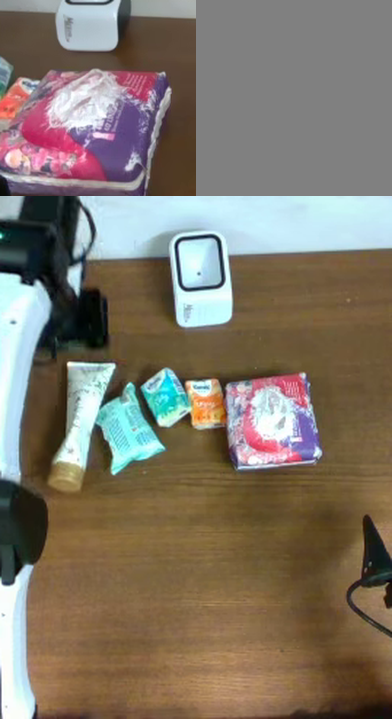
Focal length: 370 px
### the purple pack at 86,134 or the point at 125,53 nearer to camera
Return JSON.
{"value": "purple pack at 86,134"}

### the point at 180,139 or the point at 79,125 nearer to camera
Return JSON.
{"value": "point at 79,125"}

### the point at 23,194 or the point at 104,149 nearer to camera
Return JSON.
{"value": "point at 104,149"}

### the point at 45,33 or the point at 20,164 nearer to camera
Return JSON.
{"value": "point at 20,164"}

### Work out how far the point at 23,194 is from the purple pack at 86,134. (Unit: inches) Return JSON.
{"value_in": 3.4}

